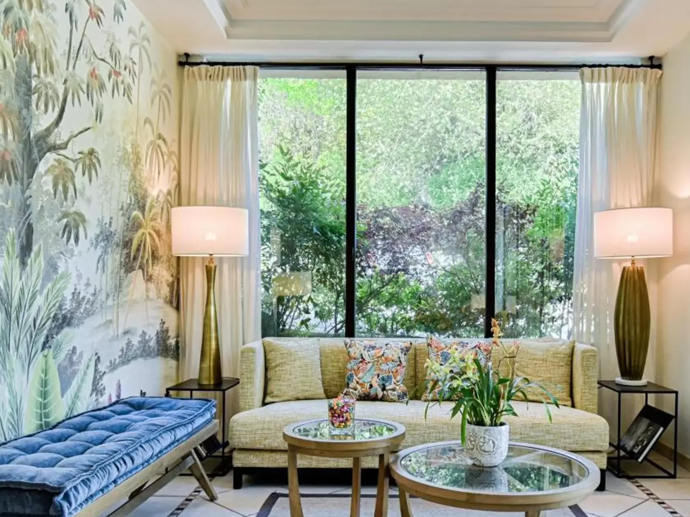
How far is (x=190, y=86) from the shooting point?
192 inches

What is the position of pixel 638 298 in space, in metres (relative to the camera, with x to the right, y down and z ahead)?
(2.01, 0.27, 4.17)

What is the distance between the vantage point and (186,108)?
4868mm

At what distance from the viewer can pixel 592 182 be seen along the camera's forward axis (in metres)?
4.63

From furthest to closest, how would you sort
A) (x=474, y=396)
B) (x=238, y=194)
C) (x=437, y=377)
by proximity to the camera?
1. (x=238, y=194)
2. (x=437, y=377)
3. (x=474, y=396)

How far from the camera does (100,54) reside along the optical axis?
3.60m

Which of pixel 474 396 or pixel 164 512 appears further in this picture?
pixel 164 512

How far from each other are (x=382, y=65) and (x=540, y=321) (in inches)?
89.1

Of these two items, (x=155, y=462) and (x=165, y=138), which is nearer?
(x=155, y=462)

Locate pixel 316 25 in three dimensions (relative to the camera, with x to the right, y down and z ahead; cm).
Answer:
(-18, -158, 449)

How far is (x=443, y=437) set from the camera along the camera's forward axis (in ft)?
11.7

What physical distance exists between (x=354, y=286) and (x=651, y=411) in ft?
7.35

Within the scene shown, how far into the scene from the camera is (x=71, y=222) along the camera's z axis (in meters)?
3.24

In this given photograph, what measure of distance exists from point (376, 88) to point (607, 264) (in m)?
2.17

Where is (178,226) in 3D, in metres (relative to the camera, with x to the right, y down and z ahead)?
(-1.09, -0.20, 4.31)

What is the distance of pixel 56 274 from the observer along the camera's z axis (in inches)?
122

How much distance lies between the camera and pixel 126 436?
2.64m

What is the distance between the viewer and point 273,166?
16.0 feet

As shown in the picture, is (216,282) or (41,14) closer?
(41,14)

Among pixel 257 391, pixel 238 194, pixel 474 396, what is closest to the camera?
pixel 474 396

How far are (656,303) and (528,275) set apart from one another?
0.97 metres

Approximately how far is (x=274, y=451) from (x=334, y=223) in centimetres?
183

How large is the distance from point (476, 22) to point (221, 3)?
172 cm
